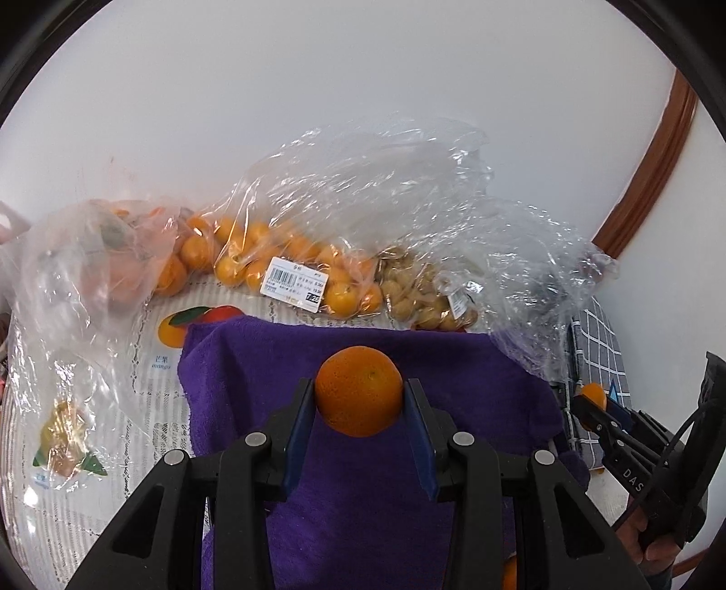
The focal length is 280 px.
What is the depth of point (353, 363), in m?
0.113
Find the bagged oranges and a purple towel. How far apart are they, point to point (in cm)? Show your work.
Bagged oranges: at (282, 268), depth: about 24.9 cm
Purple towel: at (454, 363), depth: about 26.2 cm
Offset across the image: about 18.9 cm
Depth offset = 26.2 - 24.9 = 1.3 cm
Total distance = sqrt(offset across the image^2 + depth offset^2) = sqrt(18.9^2 + 1.3^2) = 18.9 cm
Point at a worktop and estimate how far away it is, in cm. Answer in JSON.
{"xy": [150, 363], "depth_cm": 17.9}
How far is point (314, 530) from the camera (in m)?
0.145
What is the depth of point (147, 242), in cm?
18.8
